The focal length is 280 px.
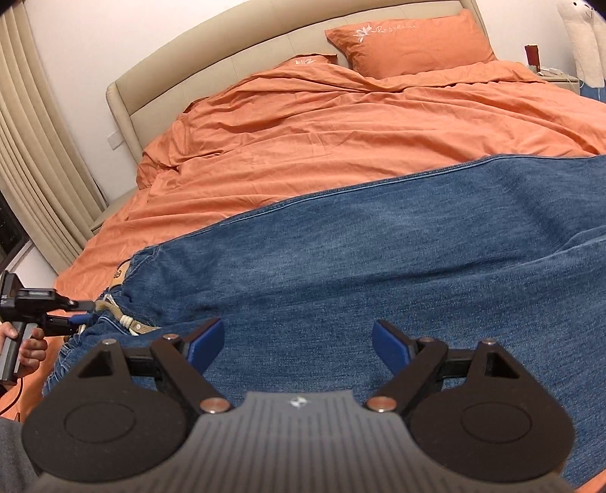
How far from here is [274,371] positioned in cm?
21.5

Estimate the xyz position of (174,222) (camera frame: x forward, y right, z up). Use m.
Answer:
(0.523, -0.251, 0.065)

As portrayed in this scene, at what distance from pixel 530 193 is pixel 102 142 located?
1925 millimetres

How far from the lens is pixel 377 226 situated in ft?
1.000

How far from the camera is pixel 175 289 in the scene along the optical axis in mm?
353

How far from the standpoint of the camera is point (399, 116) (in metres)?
0.553

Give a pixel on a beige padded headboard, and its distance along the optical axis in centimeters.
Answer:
(235, 65), 101.9 centimeters

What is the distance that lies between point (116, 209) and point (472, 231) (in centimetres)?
159.9

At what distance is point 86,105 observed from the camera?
1151mm

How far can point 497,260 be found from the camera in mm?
210

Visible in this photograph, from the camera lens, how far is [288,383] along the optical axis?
0.202 m

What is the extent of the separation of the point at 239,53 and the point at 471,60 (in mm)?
962

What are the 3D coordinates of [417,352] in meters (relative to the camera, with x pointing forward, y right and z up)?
(0.088, 0.041, -0.034)

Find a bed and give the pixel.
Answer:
(341, 125)

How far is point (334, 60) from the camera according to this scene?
952 mm

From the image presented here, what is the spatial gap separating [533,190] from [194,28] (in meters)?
1.396

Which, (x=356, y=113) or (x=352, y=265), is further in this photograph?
(x=356, y=113)

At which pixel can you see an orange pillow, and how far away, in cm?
(409, 42), 75.7 cm

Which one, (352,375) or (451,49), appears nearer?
(352,375)

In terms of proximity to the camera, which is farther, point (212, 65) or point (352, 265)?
point (212, 65)
